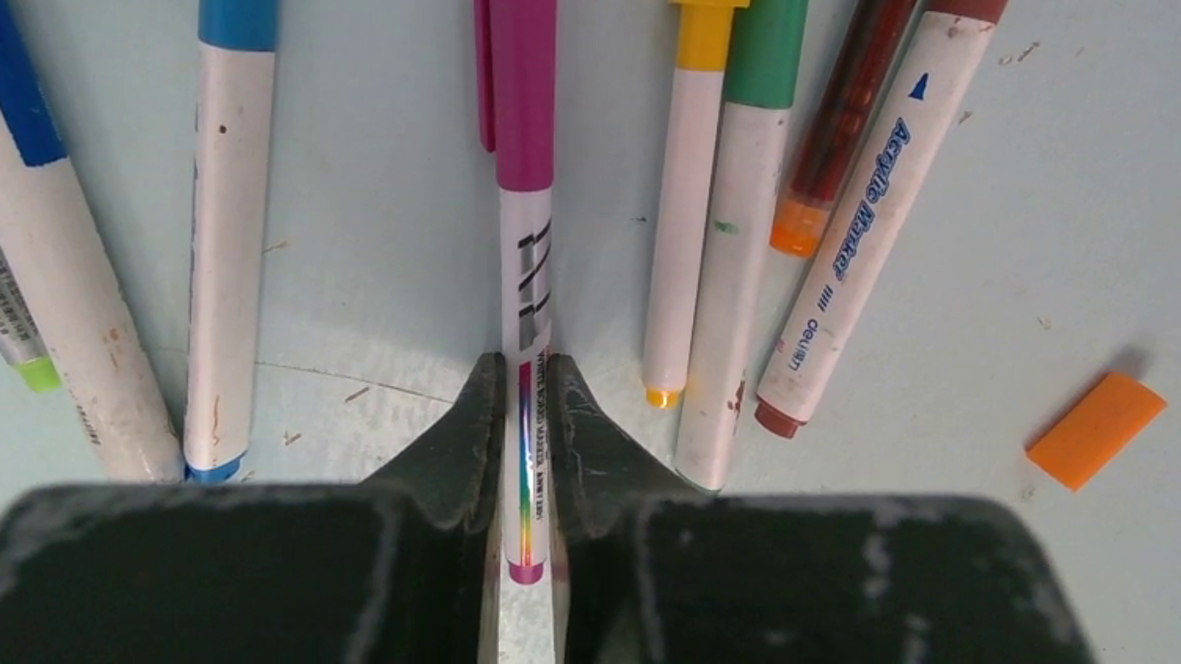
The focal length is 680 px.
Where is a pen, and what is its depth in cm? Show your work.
Position in the image: (893, 149)
Edge pixels: (863, 149), (922, 177)
Size in pixels = sqrt((922 - 863)^2 + (177 - 149)^2) = 65 px
Real size: about 1.2 cm
Depth = focal length * real size / size in pixels = 680 * 1.2 / 65 = 12.6 cm
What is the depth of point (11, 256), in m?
0.12
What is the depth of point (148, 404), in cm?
13.7
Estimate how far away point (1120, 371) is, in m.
0.17
